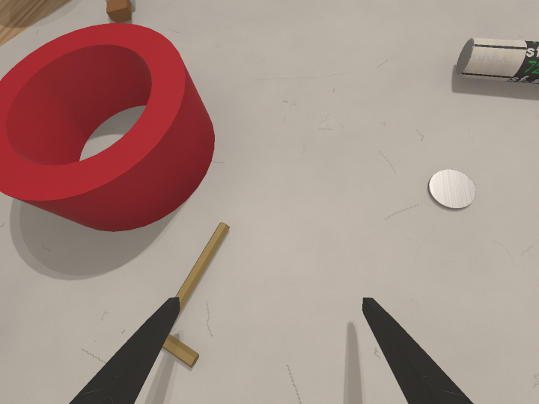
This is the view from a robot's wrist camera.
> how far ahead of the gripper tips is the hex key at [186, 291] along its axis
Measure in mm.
20 millimetres in the pointing direction.
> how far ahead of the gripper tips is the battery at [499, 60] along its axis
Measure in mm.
61 millimetres in the pointing direction.
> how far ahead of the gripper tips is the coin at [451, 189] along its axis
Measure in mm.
38 millimetres in the pointing direction.
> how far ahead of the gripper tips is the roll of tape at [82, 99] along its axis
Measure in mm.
77 millimetres in the pointing direction.
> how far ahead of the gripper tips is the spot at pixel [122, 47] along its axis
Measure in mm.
56 millimetres in the pointing direction.
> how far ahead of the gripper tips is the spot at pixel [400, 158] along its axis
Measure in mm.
53 millimetres in the pointing direction.
